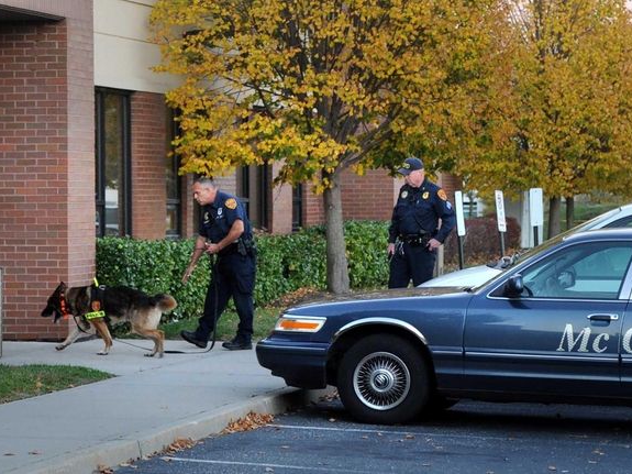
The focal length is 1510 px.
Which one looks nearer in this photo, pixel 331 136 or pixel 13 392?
pixel 13 392

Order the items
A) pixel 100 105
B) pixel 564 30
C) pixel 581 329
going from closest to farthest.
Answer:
pixel 581 329, pixel 100 105, pixel 564 30

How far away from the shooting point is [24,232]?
16.0 metres

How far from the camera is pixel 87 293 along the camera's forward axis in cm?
1428

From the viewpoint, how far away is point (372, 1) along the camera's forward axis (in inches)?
795

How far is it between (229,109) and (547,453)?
1122cm

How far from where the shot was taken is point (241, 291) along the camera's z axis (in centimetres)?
1465

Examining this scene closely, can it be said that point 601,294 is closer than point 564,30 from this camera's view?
Yes

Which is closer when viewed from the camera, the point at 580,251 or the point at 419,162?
the point at 580,251

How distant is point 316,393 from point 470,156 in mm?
10370

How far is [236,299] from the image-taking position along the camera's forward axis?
14.7 metres

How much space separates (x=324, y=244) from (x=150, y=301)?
9507mm

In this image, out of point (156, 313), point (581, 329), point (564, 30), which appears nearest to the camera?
point (581, 329)

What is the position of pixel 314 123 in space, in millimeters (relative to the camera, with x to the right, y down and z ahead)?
(-15, -1530, 20395)

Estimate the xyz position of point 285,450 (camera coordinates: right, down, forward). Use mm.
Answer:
(-199, 1380, 9772)

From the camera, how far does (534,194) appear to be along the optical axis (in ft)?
76.4

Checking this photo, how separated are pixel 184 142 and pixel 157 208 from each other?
1.00 m

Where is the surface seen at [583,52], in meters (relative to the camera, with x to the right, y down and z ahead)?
(5.37, -3.71, 30.21)

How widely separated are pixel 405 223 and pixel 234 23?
19.2 ft

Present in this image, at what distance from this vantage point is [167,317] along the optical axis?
1788 cm

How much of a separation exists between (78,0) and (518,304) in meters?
7.45

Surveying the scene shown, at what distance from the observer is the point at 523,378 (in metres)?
10.3

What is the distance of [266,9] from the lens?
1953 centimetres
